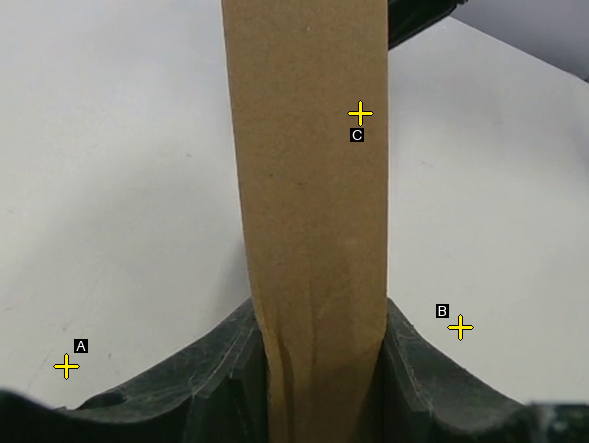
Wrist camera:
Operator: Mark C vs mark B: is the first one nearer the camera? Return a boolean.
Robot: true
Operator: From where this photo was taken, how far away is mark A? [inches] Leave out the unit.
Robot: 9.7
